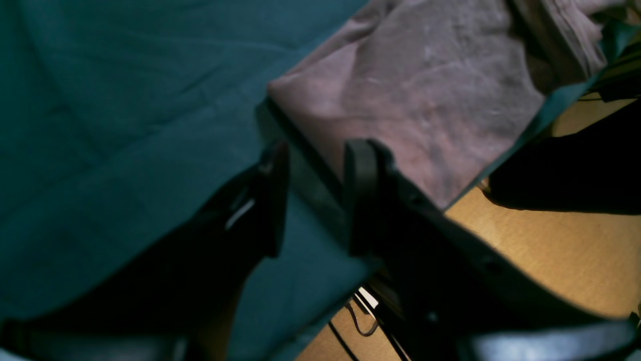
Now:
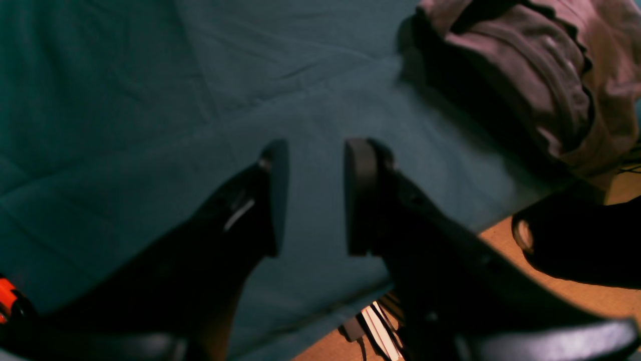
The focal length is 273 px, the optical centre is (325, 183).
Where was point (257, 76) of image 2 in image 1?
[146, 96]
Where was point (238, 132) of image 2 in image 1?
[137, 171]
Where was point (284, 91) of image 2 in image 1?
[185, 108]
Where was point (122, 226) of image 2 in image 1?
[15, 317]
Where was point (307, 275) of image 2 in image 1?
[257, 318]
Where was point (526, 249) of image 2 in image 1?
[484, 189]
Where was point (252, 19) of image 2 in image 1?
[124, 20]
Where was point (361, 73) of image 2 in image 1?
[277, 70]
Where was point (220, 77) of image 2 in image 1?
[97, 105]
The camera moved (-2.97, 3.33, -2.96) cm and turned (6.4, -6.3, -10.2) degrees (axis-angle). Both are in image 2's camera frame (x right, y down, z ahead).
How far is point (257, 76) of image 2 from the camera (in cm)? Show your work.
Match in image 1: (146, 96)
Lens distortion: small
With the camera's turn undone = (146, 96) rotated by (-6.4, 6.3, 10.2) degrees = (205, 108)
Shift in x = 205 − 257 = -52 px
Pixels from centre = 205 − 325 = -120 px
Depth = (focal length × move right − pixels from centre × move ahead) ÷ shift = (273 × (-2.97) − (-120) × (-2.96)) ÷ (-52) = (-810.81 − 355.2) ÷ (-52) = -1166.01 ÷ (-52) = 22.4 cm
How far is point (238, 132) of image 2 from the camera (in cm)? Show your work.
Match in image 1: (137, 171)
Lens distortion: small
With the camera's turn undone = (137, 171) rotated by (-6.4, 6.3, 10.2) degrees = (181, 173)
Shift in x = 181 − 238 = -57 px
Pixels from centre = 181 − 325 = -144 px
Depth = (focal length × move right − pixels from centre × move ahead) ÷ shift = (273 × (-2.97) − (-144) × (-2.96)) ÷ (-57) = (-810.81 − 426.24) ÷ (-57) = -1237.05 ÷ (-57) = 21.7 cm
